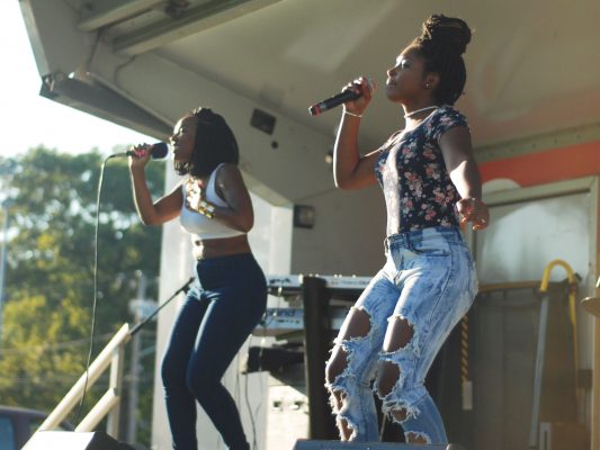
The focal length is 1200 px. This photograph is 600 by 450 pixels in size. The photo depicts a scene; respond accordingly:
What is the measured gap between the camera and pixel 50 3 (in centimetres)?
700

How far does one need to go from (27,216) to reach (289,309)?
4667cm

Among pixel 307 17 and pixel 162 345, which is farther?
pixel 162 345

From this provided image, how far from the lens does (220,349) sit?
5095mm

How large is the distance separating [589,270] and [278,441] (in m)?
2.36

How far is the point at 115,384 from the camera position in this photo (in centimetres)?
633

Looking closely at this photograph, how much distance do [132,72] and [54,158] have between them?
48700mm

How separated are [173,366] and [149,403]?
4202 centimetres

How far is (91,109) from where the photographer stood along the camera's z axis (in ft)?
23.9

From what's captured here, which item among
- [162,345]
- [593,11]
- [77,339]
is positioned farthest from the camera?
[77,339]

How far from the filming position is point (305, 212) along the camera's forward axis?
8.31 metres

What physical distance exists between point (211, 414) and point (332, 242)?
11.3 ft

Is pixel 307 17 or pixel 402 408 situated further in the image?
pixel 307 17

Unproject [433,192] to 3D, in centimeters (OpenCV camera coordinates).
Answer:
(45, -11, 401)

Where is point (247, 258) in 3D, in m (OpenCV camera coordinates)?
(-0.24, 0.15, 5.33)

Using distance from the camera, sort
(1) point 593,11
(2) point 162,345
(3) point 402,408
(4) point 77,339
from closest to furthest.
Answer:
1. (3) point 402,408
2. (1) point 593,11
3. (2) point 162,345
4. (4) point 77,339

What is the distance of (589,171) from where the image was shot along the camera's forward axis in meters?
7.83

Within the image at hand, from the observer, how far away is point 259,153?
8.10m

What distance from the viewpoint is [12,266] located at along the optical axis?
49883 millimetres

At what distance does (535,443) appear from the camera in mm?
7526

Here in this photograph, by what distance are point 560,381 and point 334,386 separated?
4.02m

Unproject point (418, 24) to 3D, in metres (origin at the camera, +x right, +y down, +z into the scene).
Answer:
(0.69, -1.16, 6.94)

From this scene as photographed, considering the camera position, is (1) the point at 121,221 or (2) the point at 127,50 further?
(1) the point at 121,221
